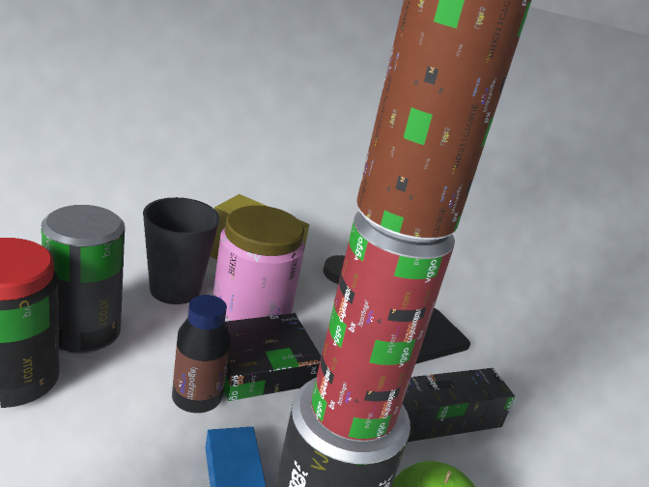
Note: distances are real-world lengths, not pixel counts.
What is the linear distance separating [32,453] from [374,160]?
37.2 cm

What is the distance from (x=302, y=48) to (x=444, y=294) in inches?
41.92

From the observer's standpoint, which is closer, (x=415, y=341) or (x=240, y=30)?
(x=415, y=341)

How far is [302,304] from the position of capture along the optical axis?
73.7 cm

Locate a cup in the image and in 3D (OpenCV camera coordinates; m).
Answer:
(178, 250), at (-0.143, 0.007, 0.653)

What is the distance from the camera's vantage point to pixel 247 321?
646 millimetres

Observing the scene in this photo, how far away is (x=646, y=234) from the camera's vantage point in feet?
3.575

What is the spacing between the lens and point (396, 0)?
2.631m

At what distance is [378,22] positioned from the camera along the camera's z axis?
7.131 ft

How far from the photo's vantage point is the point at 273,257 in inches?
25.43

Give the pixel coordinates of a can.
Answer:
[86,274]

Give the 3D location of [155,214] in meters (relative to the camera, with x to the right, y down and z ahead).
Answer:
(-0.174, -0.030, 0.689)

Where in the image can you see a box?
(268,357)

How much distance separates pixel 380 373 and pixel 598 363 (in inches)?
19.24

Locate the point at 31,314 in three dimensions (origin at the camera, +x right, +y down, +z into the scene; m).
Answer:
(-0.218, 0.053, 0.504)

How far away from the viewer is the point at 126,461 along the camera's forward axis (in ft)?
1.702

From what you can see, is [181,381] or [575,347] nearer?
[181,381]

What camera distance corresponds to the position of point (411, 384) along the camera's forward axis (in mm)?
592

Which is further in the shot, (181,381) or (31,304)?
(181,381)

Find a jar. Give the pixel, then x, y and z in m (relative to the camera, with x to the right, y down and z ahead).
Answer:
(5, 321), at (-0.232, 0.057, 0.495)

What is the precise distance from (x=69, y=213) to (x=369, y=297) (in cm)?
35.2
